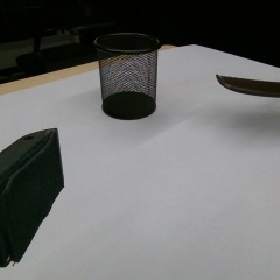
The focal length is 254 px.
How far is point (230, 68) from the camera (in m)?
0.56
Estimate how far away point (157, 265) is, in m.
0.19
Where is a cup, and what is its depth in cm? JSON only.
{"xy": [127, 76], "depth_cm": 32.7}
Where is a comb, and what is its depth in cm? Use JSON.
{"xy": [267, 89], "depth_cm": 32.2}
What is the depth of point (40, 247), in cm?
20.0
